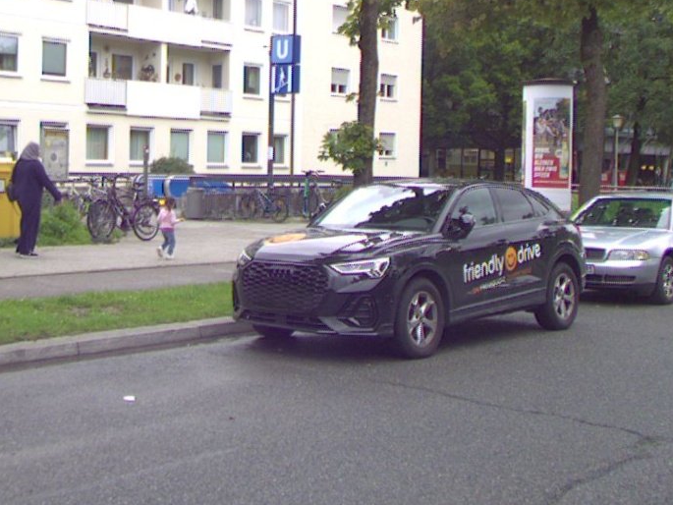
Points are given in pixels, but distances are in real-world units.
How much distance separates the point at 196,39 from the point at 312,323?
32.5 meters

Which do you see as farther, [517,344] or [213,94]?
[213,94]

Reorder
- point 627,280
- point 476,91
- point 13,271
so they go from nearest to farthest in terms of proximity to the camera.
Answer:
point 13,271 → point 627,280 → point 476,91

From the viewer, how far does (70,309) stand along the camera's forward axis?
9667 mm

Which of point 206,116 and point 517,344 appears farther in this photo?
point 206,116

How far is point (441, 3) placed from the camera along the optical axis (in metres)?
18.7

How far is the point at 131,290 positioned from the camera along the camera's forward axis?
36.6ft

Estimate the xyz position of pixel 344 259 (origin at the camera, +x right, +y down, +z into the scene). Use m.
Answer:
(0.05, 0.06, 8.53)

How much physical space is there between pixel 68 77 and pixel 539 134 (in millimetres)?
16268

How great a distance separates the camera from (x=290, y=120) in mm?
44889

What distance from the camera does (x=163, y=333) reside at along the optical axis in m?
9.16

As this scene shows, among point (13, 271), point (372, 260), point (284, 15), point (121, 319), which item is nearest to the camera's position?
point (372, 260)

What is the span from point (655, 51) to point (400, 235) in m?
48.7

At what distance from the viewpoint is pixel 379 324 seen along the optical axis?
27.7 feet

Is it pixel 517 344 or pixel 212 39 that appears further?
pixel 212 39

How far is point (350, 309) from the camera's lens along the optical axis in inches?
335

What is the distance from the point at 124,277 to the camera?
40.5 feet

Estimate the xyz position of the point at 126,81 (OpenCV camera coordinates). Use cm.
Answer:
(-799, -630, 3654)

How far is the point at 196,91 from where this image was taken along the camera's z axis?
39.6 metres

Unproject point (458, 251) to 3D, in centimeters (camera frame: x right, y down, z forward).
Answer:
(105, -2, 927)

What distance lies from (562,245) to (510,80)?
48.3 meters

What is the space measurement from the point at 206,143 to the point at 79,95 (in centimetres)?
712

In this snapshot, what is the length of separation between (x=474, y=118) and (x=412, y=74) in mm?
14355
